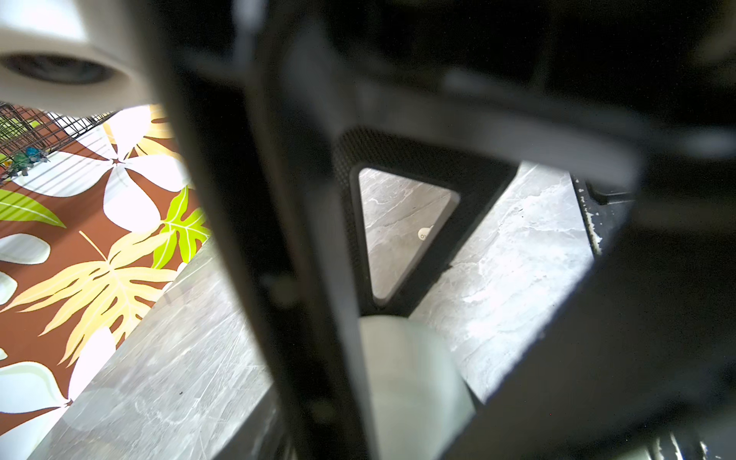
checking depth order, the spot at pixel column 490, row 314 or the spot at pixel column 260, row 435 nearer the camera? The spot at pixel column 260, row 435
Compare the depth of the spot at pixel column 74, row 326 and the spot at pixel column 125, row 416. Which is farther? The spot at pixel column 74, row 326
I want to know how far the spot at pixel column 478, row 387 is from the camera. Around 20.4 cm
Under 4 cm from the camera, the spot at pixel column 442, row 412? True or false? False
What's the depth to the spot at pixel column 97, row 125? Around 48.5 cm
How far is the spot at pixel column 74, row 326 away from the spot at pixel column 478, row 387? Around 66.0 cm
